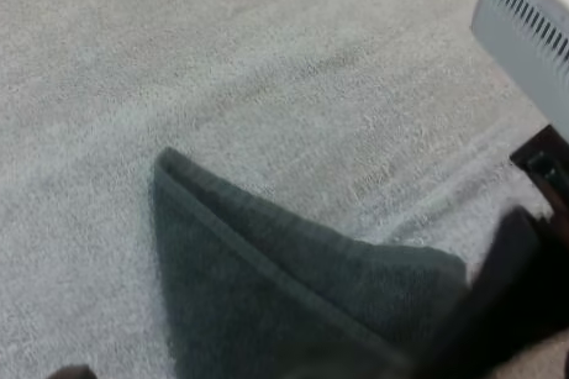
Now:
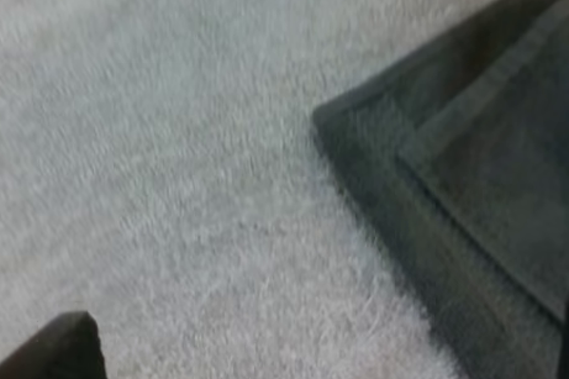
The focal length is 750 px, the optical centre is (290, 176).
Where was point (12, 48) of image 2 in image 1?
out of view
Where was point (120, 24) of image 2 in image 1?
[8, 220]
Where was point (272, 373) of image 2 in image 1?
out of view
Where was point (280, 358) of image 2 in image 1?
out of view
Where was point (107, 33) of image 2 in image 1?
out of view
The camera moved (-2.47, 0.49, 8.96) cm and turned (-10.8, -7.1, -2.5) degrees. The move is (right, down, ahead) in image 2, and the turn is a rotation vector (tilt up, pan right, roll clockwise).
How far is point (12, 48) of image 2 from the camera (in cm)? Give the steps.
Match in image 1: out of view, so can't triangulate
Depth ≈ 30.0 cm
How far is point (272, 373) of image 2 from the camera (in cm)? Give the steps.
Match in image 1: out of view, so can't triangulate
Depth ≈ 27.3 cm
